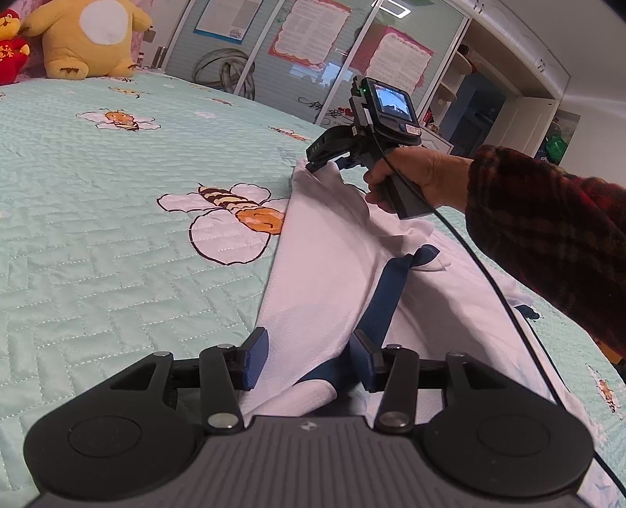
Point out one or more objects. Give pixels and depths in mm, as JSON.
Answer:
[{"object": "bed", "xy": [117, 235], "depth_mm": 164}, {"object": "white shirt", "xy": [329, 274], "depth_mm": 222}]

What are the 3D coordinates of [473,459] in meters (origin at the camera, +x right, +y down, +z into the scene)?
(0.032, 0.038, 0.040)

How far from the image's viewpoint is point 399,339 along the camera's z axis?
19.1 cm

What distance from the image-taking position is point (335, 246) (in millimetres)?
266

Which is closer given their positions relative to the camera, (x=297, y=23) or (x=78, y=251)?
(x=78, y=251)

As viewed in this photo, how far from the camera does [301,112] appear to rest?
1.969m

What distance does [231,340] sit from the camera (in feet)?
0.463

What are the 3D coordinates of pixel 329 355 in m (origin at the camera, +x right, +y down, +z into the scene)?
(0.012, 0.049, 0.154)

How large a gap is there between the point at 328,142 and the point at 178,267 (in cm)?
24.5

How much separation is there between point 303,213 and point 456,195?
0.525ft

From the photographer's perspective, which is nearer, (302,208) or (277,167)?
(302,208)

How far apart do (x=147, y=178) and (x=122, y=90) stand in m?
0.565

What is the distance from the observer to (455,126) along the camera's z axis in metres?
3.007

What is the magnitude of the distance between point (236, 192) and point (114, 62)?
36.68 inches

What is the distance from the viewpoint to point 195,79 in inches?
69.52

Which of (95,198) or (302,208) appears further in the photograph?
(302,208)

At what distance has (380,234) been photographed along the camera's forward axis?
0.333m

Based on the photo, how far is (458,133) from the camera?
9.997ft
